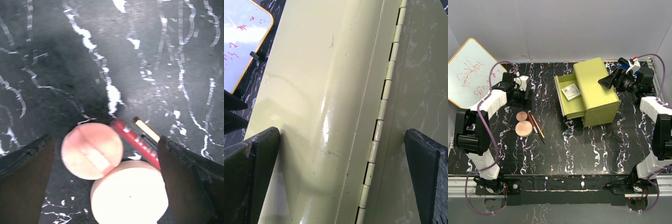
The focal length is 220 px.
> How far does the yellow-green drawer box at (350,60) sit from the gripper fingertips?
~2.1 inches
